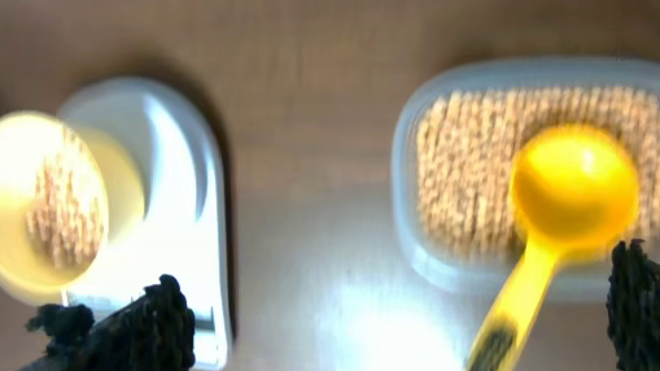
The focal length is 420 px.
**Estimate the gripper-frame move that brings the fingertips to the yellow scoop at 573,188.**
Right 10.7 cm; down 4.7 cm; forward 13.7 cm

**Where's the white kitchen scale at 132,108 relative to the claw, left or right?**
Left

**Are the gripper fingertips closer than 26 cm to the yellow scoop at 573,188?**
Yes

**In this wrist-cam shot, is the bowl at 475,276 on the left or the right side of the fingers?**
Right

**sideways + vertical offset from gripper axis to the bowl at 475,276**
Right 5.0 cm; down 8.9 cm

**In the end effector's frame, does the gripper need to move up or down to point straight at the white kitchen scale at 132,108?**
Down

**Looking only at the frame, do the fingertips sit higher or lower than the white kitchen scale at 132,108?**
Lower

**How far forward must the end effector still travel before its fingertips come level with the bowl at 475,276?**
Approx. 11.3 cm

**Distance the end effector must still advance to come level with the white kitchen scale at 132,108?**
Approx. 22.0 cm

